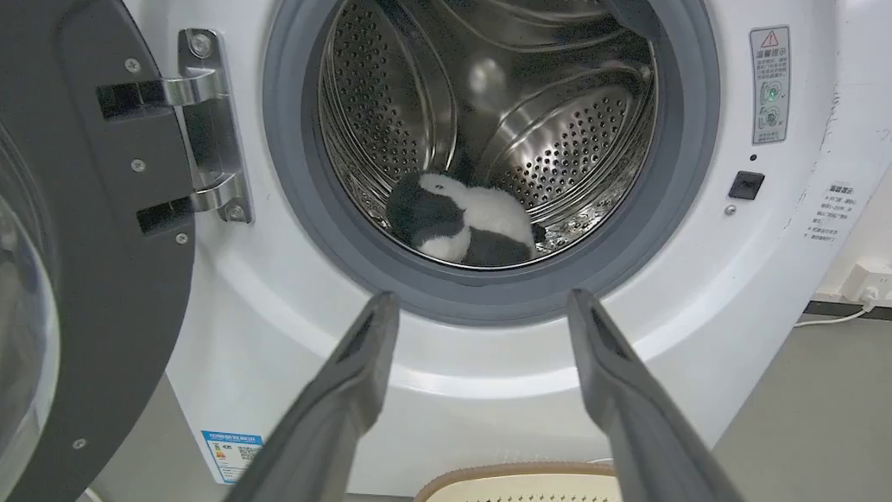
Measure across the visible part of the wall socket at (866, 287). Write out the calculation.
True size ≈ 10.4 cm
Edges: (857, 302), (881, 264)
Size in the image = √((881 - 857)² + (302 - 264)²) = 45 px
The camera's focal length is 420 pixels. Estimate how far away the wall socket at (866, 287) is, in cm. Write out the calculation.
Depth = focal length × true size / size in the image = 420 × 10.4 / 45 = 97.1 cm
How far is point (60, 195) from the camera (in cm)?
22.5
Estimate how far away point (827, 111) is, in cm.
28.8
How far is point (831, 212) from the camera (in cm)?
32.6
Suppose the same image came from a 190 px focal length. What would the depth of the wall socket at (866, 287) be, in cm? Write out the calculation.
Depth = focal length × true size / size in the image = 190 × 10.4 / 45 = 43.9 cm
